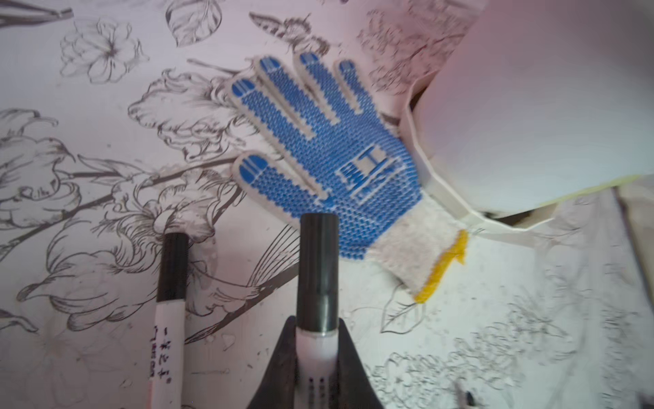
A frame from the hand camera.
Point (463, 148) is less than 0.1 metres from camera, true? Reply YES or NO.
NO
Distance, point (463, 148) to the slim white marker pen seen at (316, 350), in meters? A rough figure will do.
0.16
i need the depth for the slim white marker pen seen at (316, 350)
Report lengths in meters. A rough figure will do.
0.07
